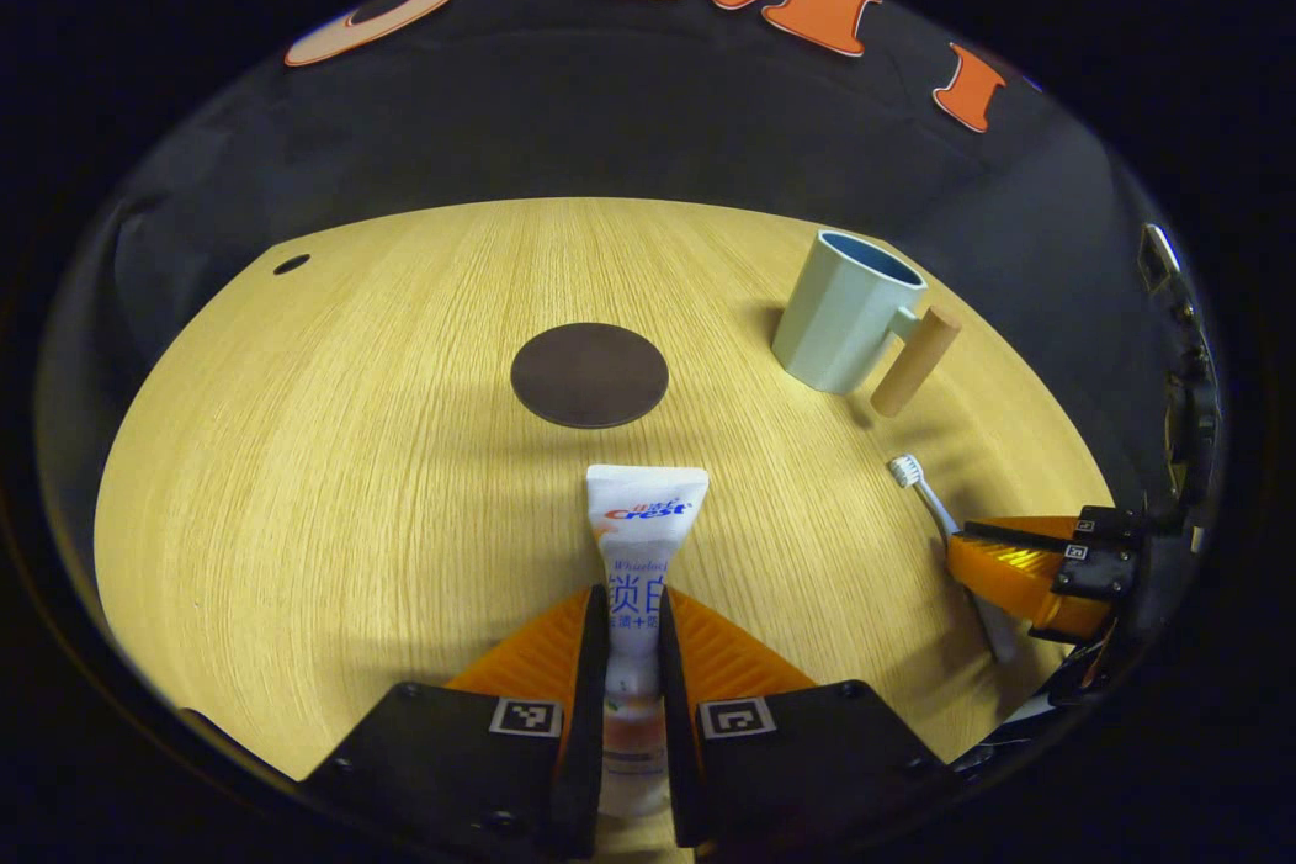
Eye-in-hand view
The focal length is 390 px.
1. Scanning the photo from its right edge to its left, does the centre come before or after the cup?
after
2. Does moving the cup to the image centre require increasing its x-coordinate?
no
